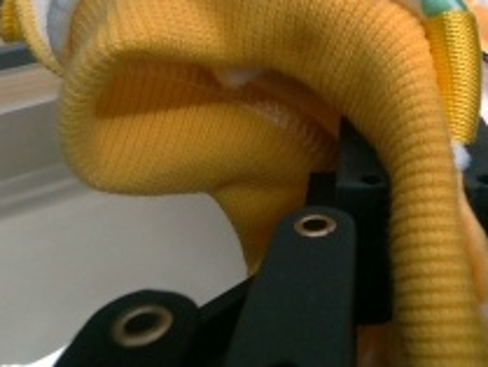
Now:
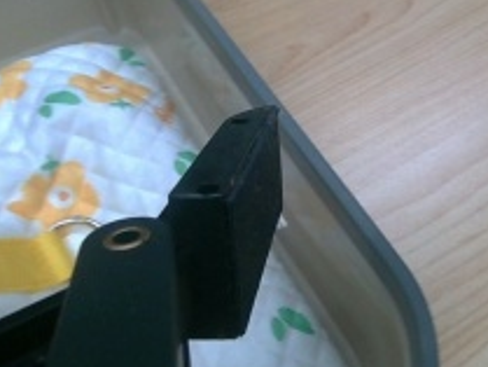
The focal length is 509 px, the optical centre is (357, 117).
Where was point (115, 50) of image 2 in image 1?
hidden
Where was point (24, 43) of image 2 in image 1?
hidden
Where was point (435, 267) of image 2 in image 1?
out of view
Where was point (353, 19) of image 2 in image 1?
hidden
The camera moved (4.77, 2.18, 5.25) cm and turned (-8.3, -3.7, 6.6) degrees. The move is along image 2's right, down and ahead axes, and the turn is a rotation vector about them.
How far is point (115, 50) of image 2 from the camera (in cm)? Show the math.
Match in image 1: hidden, so can't triangulate
Depth: about 23.5 cm
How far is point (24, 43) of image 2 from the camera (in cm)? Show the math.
Match in image 1: hidden, so can't triangulate
Depth: about 25.9 cm
